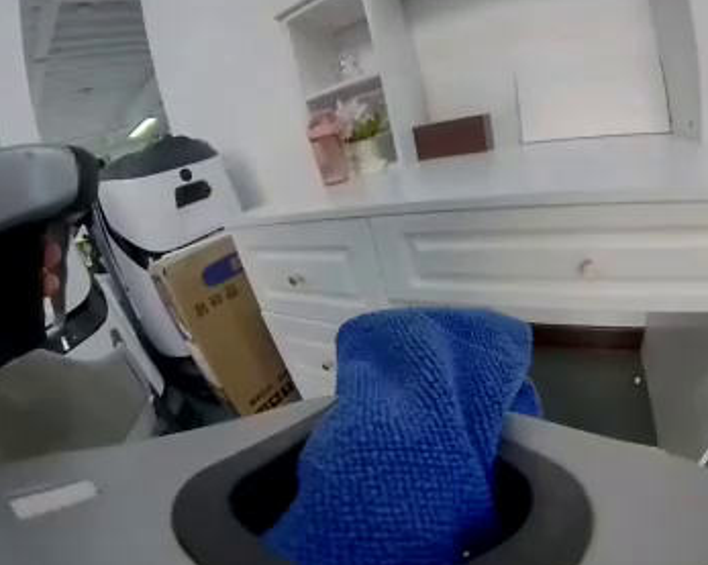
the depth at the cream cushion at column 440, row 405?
no cream cushion in view
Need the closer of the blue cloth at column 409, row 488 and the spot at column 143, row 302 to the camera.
the blue cloth at column 409, row 488
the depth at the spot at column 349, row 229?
50cm
